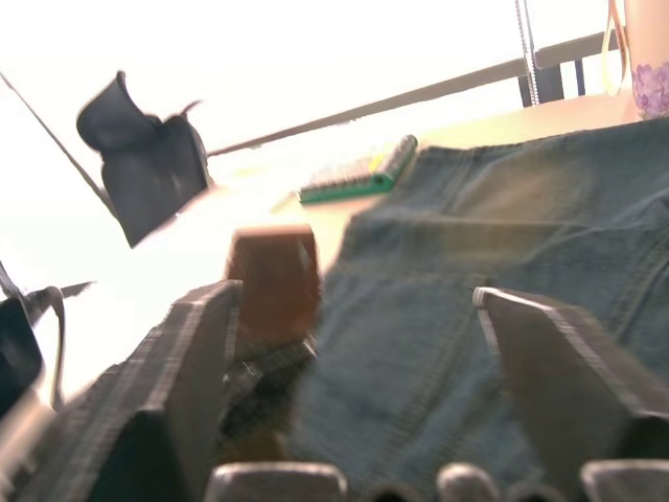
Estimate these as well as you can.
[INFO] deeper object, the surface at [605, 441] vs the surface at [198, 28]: the surface at [198, 28]
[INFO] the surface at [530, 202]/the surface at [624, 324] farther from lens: the surface at [530, 202]
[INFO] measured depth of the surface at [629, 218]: 0.271 m
